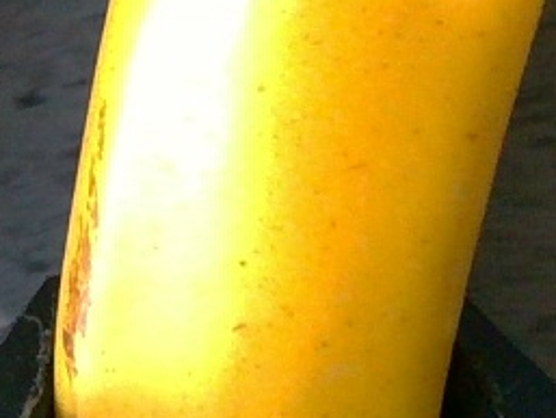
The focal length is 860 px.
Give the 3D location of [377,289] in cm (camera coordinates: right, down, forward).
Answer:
(0.8, 0.6, 7.0)

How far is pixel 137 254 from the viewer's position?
69 mm

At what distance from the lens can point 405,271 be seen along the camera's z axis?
71 mm

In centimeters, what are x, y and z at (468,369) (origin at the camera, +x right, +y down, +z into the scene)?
(1.8, 1.5, 8.6)

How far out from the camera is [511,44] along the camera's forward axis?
0.07 metres

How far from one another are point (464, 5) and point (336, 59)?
11 millimetres

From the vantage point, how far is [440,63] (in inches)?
2.64

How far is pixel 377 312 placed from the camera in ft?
0.23

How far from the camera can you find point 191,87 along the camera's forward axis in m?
0.07

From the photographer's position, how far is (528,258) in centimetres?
10.6

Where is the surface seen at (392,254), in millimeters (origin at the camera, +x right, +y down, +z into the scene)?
(9, 3, 70)

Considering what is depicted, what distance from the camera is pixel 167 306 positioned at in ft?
0.23

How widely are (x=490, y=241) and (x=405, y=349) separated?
0.04 m

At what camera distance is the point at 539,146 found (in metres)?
0.10
